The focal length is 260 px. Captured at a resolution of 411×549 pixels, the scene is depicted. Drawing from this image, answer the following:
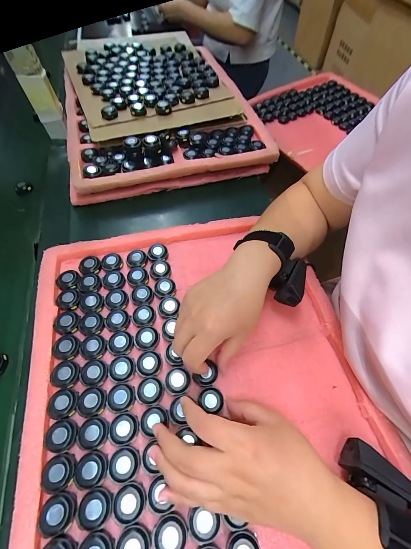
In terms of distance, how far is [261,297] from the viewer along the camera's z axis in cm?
27.2

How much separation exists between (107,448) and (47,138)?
0.591 meters

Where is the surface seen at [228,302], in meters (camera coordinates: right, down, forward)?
(0.023, 0.028, 0.257)

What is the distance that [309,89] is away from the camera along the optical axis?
827 mm

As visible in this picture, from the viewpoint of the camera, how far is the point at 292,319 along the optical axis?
0.345m

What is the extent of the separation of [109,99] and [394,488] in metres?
0.697

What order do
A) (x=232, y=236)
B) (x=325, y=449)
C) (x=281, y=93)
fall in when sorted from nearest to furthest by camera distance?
(x=325, y=449)
(x=232, y=236)
(x=281, y=93)

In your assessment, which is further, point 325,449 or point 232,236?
point 232,236

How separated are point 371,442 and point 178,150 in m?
0.504

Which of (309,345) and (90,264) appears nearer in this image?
(309,345)

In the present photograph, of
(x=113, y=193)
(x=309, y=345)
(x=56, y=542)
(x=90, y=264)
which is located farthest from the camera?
(x=113, y=193)

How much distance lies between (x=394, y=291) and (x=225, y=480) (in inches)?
8.69

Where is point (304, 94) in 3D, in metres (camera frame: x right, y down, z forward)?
(0.317, -0.577, 0.819)

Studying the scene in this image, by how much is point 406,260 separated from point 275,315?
0.159m

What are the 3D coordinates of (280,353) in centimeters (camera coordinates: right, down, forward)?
(9.5, 10.0, 32.3)

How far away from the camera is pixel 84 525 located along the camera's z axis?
0.225 metres

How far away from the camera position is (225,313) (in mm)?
253

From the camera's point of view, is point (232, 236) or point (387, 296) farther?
point (232, 236)

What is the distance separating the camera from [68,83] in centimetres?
57.6

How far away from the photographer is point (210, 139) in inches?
18.94

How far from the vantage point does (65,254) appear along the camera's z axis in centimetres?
37.6

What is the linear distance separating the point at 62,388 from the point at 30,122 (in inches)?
21.03

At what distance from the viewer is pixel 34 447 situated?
0.827 feet
